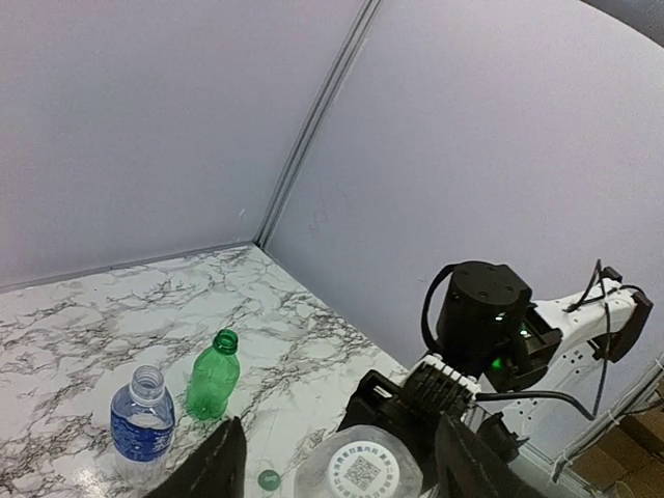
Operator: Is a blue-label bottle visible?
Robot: Yes.
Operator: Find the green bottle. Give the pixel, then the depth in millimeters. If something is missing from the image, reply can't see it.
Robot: 214,376, 400 millimetres
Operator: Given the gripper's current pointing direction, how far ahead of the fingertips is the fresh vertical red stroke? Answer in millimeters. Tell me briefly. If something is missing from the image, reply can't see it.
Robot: can't see it
